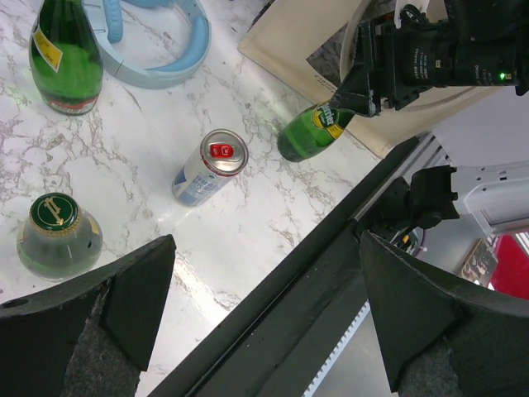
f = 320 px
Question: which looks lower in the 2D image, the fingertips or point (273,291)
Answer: point (273,291)

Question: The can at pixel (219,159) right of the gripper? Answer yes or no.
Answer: no

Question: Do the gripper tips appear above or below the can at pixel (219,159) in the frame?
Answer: below

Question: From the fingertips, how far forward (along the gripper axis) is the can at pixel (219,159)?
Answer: 16.2 centimeters

